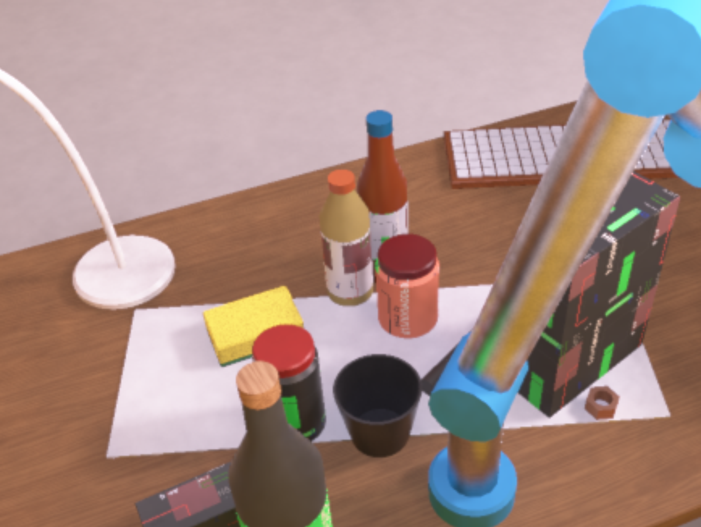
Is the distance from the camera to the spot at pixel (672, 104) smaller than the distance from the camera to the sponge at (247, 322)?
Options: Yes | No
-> Yes
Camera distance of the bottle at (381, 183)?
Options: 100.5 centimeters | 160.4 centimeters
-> 100.5 centimeters
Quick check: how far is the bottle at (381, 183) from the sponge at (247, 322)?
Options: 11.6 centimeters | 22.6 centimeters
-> 22.6 centimeters
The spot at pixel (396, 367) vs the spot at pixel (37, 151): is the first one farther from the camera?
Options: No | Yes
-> No
